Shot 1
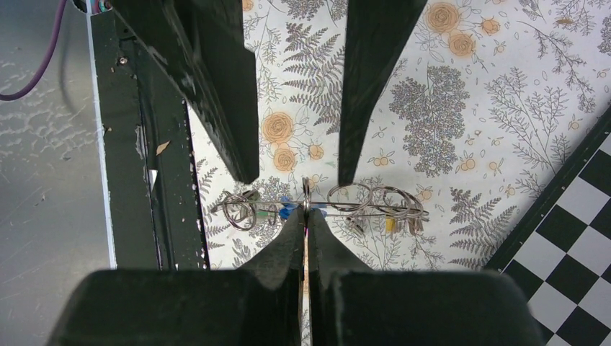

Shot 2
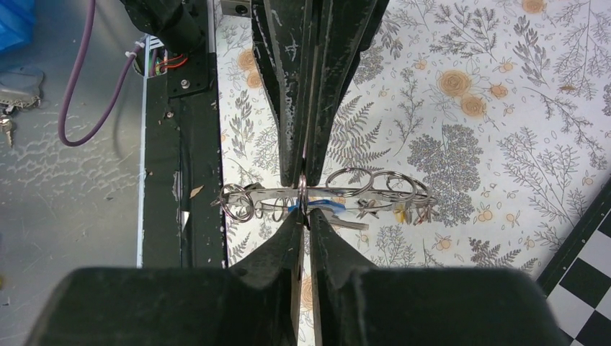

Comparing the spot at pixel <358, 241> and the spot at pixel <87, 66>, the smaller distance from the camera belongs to the spot at pixel <358, 241>.
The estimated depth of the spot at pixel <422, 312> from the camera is 3.1cm.
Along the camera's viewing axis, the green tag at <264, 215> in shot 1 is 37.8cm out.
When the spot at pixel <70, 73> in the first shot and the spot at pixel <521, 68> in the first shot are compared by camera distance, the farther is the spot at pixel <70, 73> in the first shot.
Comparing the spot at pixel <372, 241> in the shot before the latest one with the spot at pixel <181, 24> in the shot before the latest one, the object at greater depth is the spot at pixel <372, 241> in the shot before the latest one.
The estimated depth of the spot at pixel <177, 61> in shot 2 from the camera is 50.7cm.
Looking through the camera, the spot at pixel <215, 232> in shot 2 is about 41.9cm away.
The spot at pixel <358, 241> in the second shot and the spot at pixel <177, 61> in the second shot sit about 40.3cm from each other.
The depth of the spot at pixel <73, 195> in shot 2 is 47.8cm.
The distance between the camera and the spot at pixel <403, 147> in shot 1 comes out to 36.3cm.
